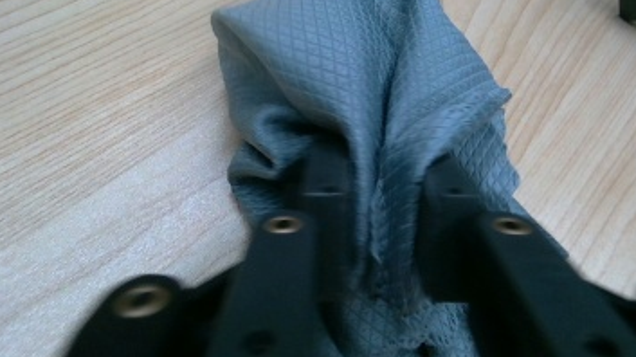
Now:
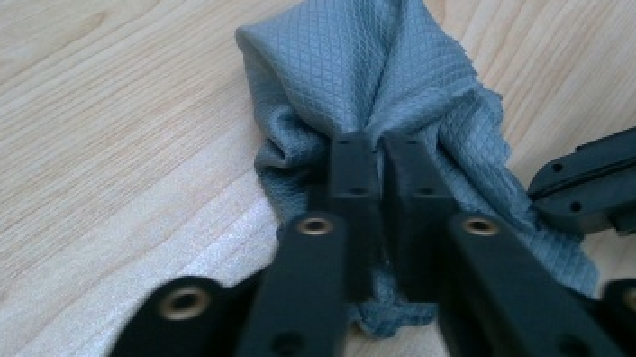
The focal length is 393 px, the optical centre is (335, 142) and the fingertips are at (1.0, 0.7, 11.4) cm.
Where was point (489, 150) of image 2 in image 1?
[495, 177]
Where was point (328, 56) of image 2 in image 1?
[329, 43]
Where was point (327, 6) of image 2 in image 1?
out of view
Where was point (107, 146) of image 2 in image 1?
[37, 139]
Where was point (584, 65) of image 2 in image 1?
[584, 82]
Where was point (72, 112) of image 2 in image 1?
out of view
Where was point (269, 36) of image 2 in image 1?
[253, 22]
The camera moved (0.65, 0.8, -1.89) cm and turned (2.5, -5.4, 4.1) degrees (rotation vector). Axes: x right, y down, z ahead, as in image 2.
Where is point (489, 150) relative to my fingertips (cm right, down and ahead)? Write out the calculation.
Same point in image 1: (495, 177)
Lens distortion: small
Without the rotation = (495, 177) rotated by (-2.5, 5.4, -4.1) degrees = (544, 183)
Parallax in x = 544 - 489 = 55 px
Pixels from centre = 544 - 335 = 209 px
Depth = (focal length · move right - pixels from centre · move ahead) / parallax = (393 · 0.65 - 209 · (-1.89)) / 55 = (255.45 - (-395.01)) / 55 = 650.46 / 55 = 11.8 cm
Right of the camera = (x - centre x) · depth / focal length = (489 - 335) · 11.8 / 393 = 4.6 cm
Down from the camera = (y - centre y) · depth / focal length = (150 - 142) · 11.8 / 393 = 0.2 cm
Offset = (right, down, depth) - fingertips = (4.6, 0.2, 11.8) - (1.0, 0.7, 11.4) = (3.6, -0.5, 0.4) cm
Between the fingers? maybe
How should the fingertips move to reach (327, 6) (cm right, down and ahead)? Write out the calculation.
Same point in image 1: out of view, so can't triangulate
Depth ≈ 12.6 cm
Right of the camera = (x - centre x) · depth / focal length = (327 - 335) · 12.6 / 393 = -0.3 cm
Down from the camera = (y - centre y) · depth / focal length = (6 - 142) · 12.6 / 393 = -4.4 cm
Offset = (right, down, depth) - fingertips = (-0.3, -4.4, 12.6) - (1.0, 0.7, 11.4) = (-1.3, -5.1, 1.2) cm
Between the fingers? no
